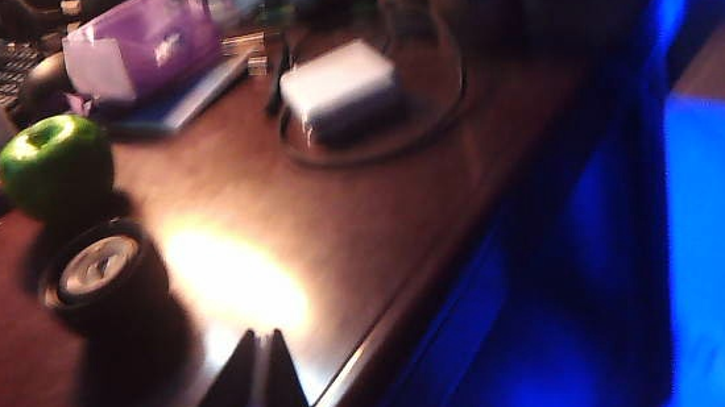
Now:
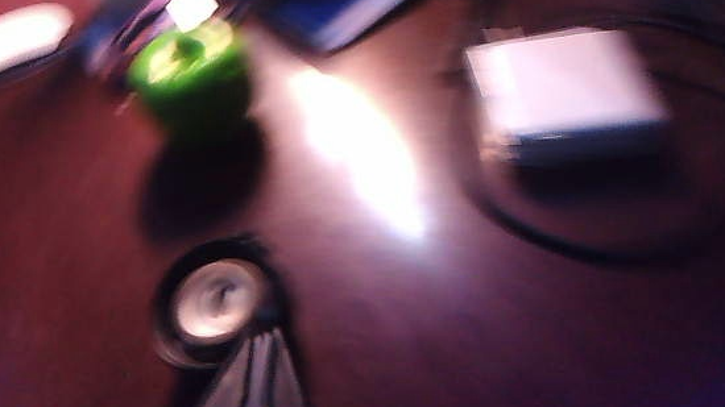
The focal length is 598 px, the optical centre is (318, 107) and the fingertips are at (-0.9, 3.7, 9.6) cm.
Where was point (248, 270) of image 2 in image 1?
[121, 240]
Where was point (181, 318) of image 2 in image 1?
[71, 288]
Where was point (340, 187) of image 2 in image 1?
[196, 198]
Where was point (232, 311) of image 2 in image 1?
[113, 267]
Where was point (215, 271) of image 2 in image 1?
[95, 249]
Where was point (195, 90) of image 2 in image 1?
[57, 154]
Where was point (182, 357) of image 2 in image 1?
[76, 304]
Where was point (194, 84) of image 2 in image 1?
[55, 150]
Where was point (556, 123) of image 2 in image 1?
[331, 99]
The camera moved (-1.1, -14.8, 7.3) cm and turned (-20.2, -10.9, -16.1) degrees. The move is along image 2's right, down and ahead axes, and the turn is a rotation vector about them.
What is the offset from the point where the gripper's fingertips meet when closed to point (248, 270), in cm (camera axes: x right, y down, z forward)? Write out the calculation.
Same point in image 1: (121, 240)
Lens distortion: small
Without the rotation = (121, 240) rotated by (20.2, 10.9, 16.1) degrees = (242, -14)
Parallax in y = -14 − 270 = -284 px
Pixels from centre = -14 − 107 = -121 px
Depth = (focal length × move down − pixels from centre × move ahead) ÷ parallax = (598 × (-14.8) − (-121) × 7.3) ÷ (-284) = (-8850.4 − (-883.3)) ÷ (-284) = -7967.1 ÷ (-284) = 28.1 cm
Right of the camera = (x − centre x) × depth ÷ focal length = (248 − 318) × 28.1 ÷ 598 = -3.3 cm
Down from the camera = (y − centre y) × depth ÷ focal length = (270 − 107) × 28.1 ÷ 598 = 7.7 cm
From the fingertips = (right, down, depth) − fingertips = (-3.3, 7.7, 28.1) − (-0.9, 3.7, 9.6) = (-2.4, 4.0, 18.5) cm
Between the fingers? no
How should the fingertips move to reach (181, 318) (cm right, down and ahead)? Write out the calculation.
Same point in image 1: (71, 288)
Lens distortion: small
Without the rotation = (71, 288) rotated by (20.2, 10.9, 16.1) degrees = (191, 16)
Parallax in y = 16 − 318 = -302 px
Pixels from centre = 16 − 107 = -91 px
Depth = (focal length × move down − pixels from centre × move ahead) ÷ parallax = (598 × (-14.8) − (-91) × 7.3) ÷ (-302) = (-8850.4 − (-664.3)) ÷ (-302) = -8186.1 ÷ (-302) = 27.1 cm
Right of the camera = (x − centre x) × depth ÷ focal length = (181 − 318) × 27.1 ÷ 598 = -6.2 cm
Down from the camera = (y − centre y) × depth ÷ focal length = (318 − 107) × 27.1 ÷ 598 = 9.6 cm
From the fingertips = (right, down, depth) − fingertips = (-6.2, 9.6, 27.1) − (-0.9, 3.7, 9.6) = (-5.3, 5.9, 17.5) cm
Between the fingers? no
